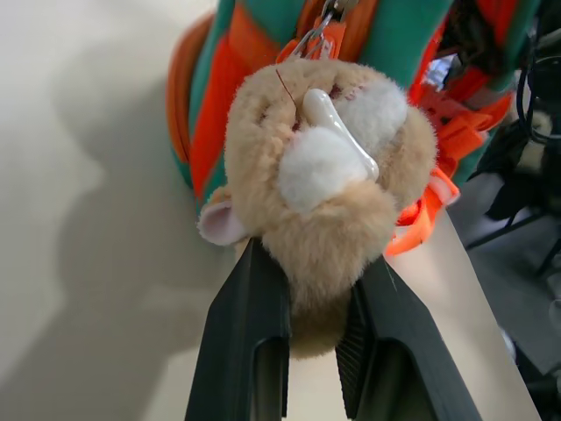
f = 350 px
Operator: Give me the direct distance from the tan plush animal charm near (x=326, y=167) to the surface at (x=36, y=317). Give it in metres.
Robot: Close to 0.126m.
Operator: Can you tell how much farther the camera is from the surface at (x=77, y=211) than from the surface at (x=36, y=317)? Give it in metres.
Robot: Something like 0.037m.
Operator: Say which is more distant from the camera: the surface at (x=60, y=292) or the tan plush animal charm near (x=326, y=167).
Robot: The surface at (x=60, y=292) is further away.
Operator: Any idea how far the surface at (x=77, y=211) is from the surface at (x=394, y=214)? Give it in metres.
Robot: Roughly 0.153m in a straight line.
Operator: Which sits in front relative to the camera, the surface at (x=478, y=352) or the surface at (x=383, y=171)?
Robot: I'd say the surface at (x=383, y=171).
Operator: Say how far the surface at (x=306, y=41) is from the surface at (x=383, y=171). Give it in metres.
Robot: Approximately 0.051m.
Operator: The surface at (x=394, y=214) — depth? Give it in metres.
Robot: I'd estimate 0.071m.
